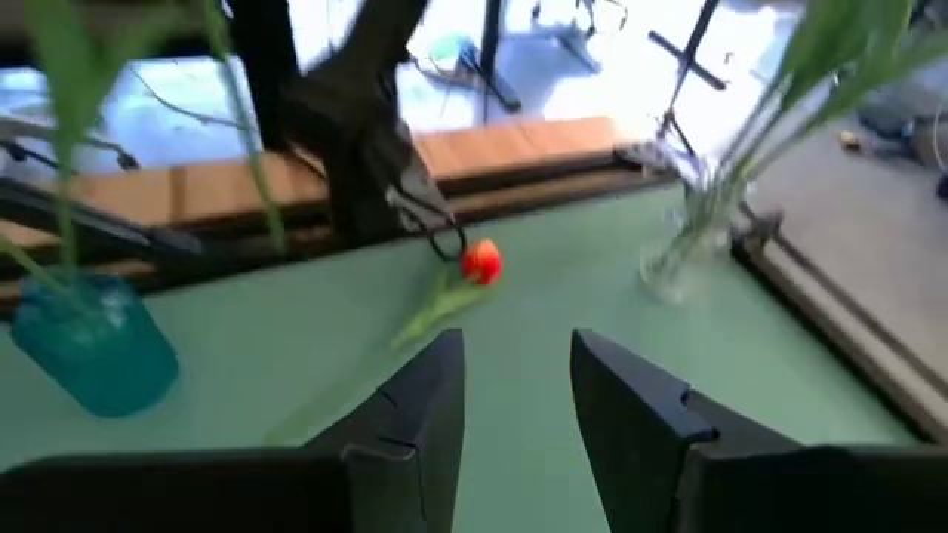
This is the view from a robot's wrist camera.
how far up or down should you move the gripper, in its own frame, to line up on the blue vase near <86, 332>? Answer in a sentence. In gripper coordinates, the vertical correction needed to align with the blue vase near <86, 332> is 7.9 centimetres down.
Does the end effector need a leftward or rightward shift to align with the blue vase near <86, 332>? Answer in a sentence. The side of the gripper that the blue vase near <86, 332> is on is the left.
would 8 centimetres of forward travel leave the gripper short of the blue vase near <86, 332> Yes
